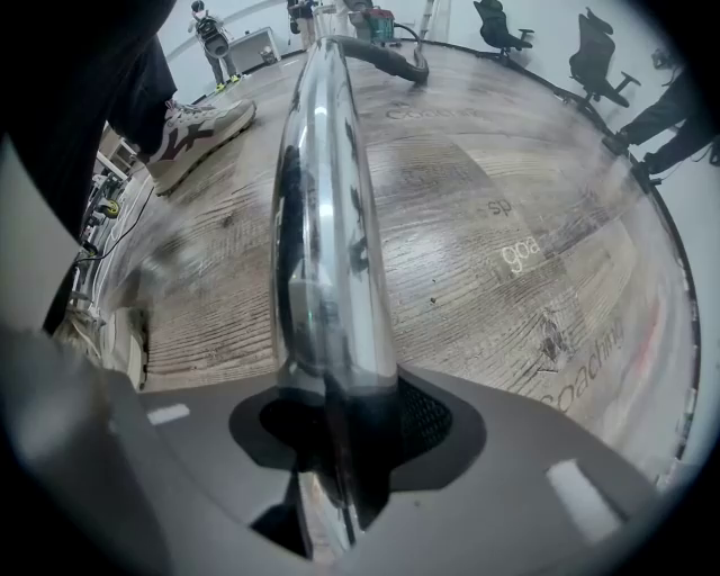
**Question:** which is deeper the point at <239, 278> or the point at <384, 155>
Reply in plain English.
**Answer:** When the point at <239, 278> and the point at <384, 155> are compared by camera distance, the farther is the point at <384, 155>.

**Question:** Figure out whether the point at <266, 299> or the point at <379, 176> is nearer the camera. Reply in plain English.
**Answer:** For the point at <379, 176> versus the point at <266, 299>, closer to the camera is the point at <266, 299>.

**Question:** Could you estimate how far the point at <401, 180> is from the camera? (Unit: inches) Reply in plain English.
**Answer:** Seen from the camera, the point at <401, 180> lies at a depth of 5.9 inches.

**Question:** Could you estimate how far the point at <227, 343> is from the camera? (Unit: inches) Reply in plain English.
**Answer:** The depth of the point at <227, 343> is 4.3 inches.

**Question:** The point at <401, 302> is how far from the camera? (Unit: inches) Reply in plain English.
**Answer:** The camera's distance to the point at <401, 302> comes out to 4.5 inches.

